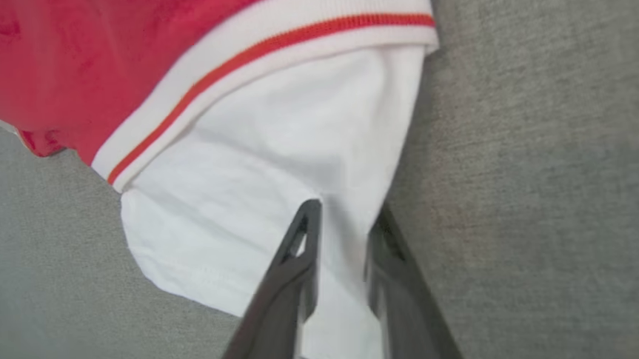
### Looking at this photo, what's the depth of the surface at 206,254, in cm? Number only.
14.5

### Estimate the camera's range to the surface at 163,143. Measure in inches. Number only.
5.5

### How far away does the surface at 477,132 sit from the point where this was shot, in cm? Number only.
8.9

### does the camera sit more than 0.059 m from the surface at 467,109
Yes.

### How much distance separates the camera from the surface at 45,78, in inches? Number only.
6.6

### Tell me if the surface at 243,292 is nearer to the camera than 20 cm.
Yes.

